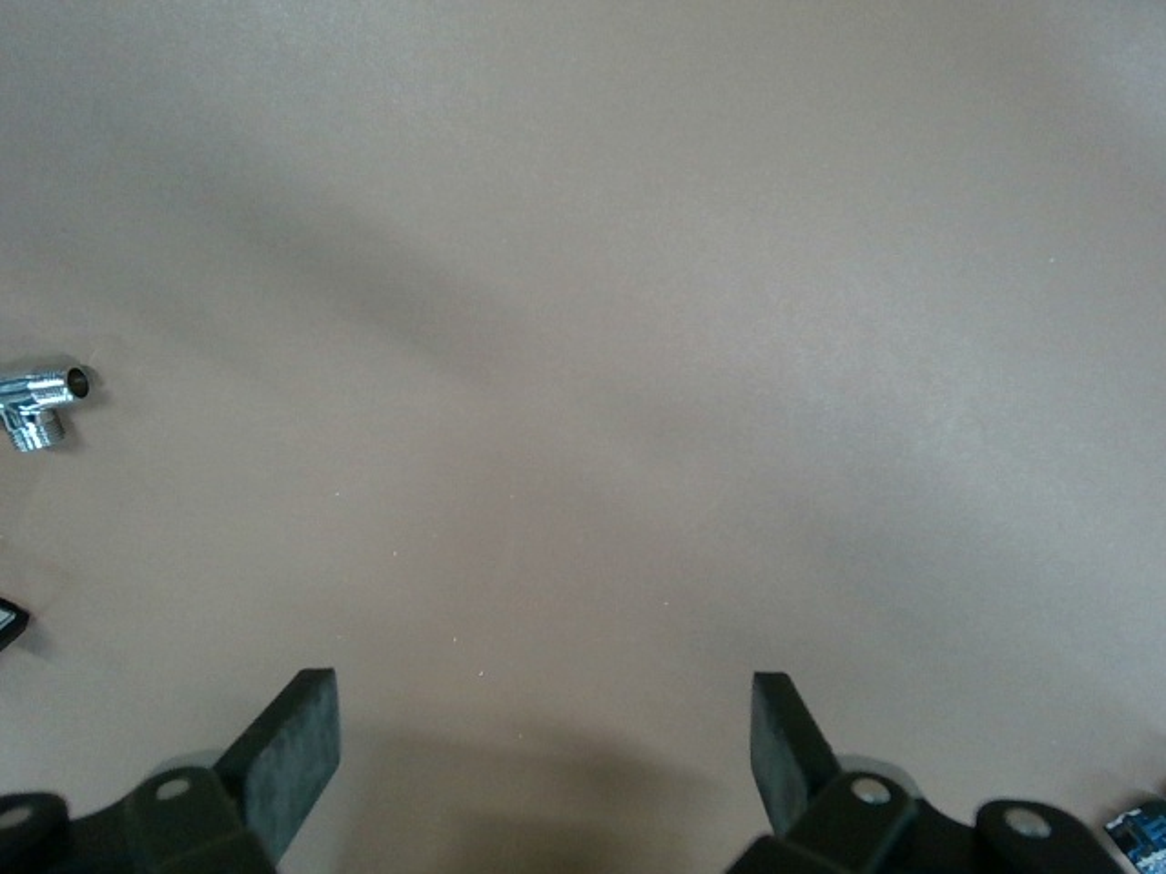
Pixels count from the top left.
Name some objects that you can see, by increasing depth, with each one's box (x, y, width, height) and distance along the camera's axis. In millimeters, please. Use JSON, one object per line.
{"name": "chrome metal pipe fitting", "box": [0, 366, 91, 86], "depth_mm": 321}
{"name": "black plastic part", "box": [0, 599, 31, 51], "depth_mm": 367}

